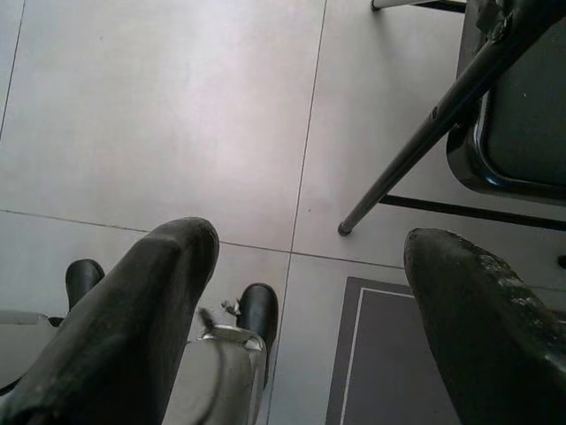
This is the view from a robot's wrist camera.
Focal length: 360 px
Distance of the black folding chair at (x=416, y=150) from the lens (meters)?
Answer:
~0.321m
Distance of pixel (x=306, y=171) from the lens (meters)?
Answer:
~0.657m
Distance of pixel (x=185, y=49) from the lens (meters)?
Answer:
~0.668m
Distance of pixel (x=524, y=148) from the lens (meters)?
Answer:
~0.275m
Distance of pixel (x=178, y=365) from the lens (meters)?
Answer:
~0.083m
Distance of pixel (x=168, y=57) from the lens (meters)?
Answer:
~0.667m
Work out how far the black folding chair at (x=416, y=150) is from pixel (x=164, y=70). Report lengths in meters.
Answer:
~0.526m
